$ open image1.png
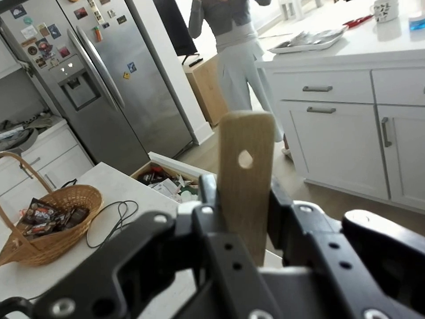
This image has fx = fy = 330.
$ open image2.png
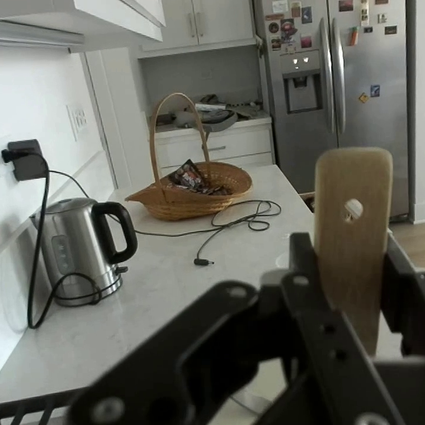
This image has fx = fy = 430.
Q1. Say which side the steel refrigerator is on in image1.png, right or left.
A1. Left

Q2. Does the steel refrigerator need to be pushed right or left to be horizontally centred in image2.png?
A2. Left

